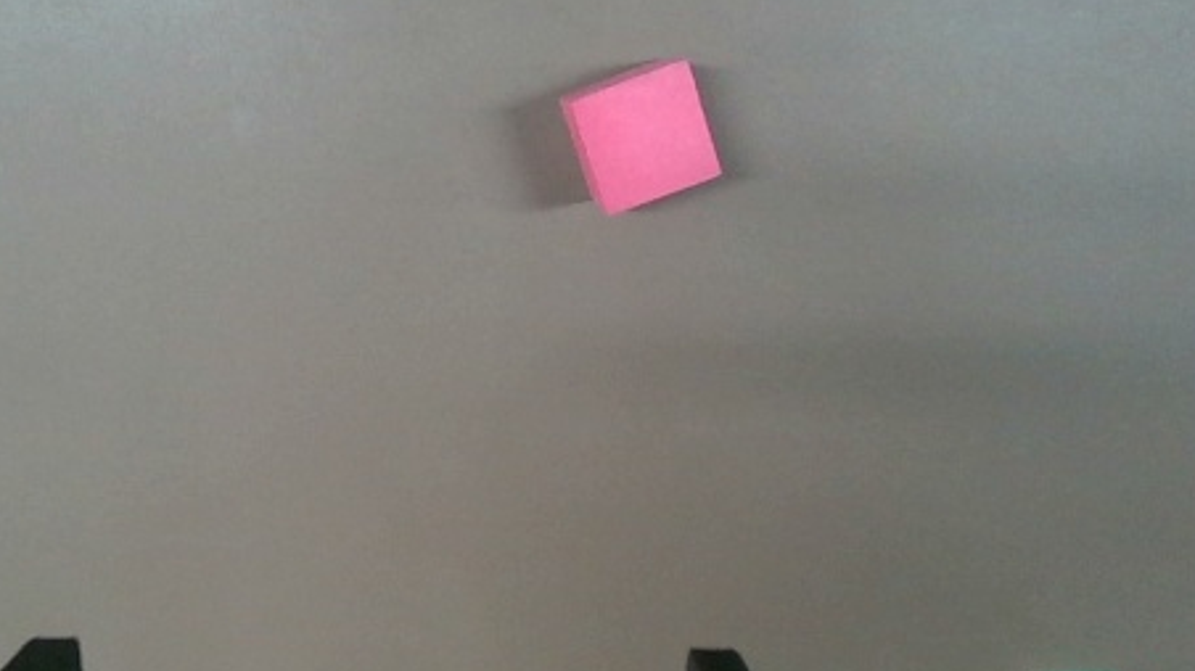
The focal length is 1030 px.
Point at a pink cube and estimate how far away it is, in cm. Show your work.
Pixel: (638, 122)
Edge pixels: (622, 76), (663, 196)
Span in pixels = √((663 - 622)² + (196 - 76)²) = 127 px
Physical span ≈ 6.1 cm
Distance = focal length × physical span / span in pixels = 1030 × 6.1 / 127 = 49.5 cm
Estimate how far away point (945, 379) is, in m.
0.583
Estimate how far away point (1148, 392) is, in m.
0.582
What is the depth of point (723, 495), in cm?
60.4
